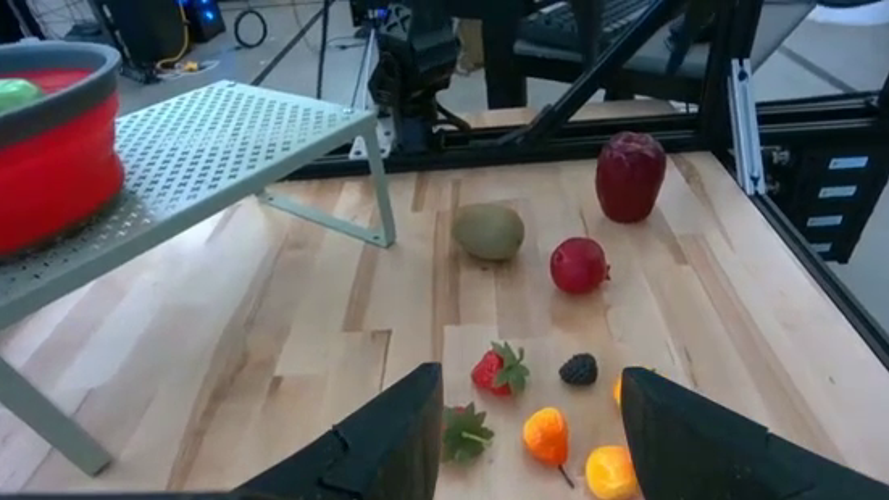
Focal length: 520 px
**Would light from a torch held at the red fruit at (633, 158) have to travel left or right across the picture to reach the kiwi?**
left

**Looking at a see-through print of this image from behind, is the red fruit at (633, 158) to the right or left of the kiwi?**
left

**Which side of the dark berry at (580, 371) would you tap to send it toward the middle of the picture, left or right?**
right

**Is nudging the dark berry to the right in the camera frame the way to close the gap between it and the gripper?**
no

